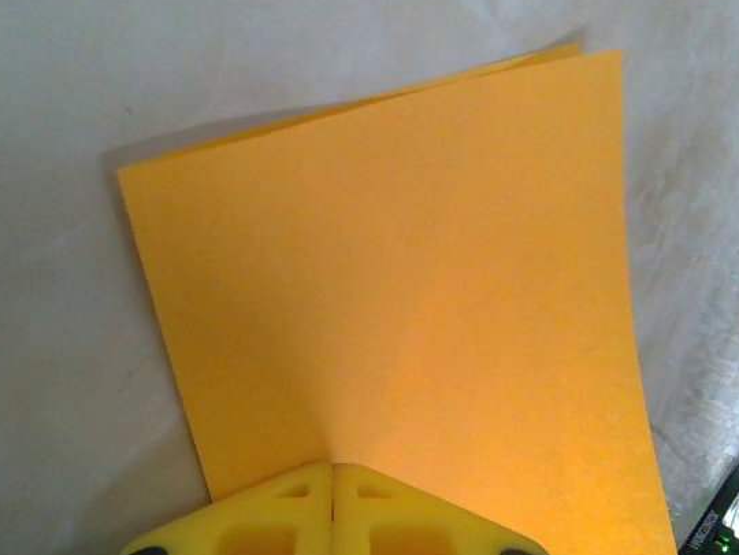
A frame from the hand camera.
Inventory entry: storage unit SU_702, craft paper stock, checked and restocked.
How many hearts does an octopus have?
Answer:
An octopus has three hearts.
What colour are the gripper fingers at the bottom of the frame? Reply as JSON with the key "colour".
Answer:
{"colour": "yellow"}
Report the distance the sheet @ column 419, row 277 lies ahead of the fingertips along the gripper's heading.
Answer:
15 millimeters.
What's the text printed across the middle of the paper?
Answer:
There's no text on the visible face of the paper; it's blank.
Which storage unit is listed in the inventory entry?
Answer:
The storage unit listed is SU_702.
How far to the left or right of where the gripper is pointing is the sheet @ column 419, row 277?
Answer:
Right by 15 millimeters.
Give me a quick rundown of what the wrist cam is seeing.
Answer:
A folded or doubled piece of plain orange paper lies on a pale, greyish surface, with the gripper's fingertips together over its lower edge. Part of a dark object with a small green light shows in the bottom right corner.
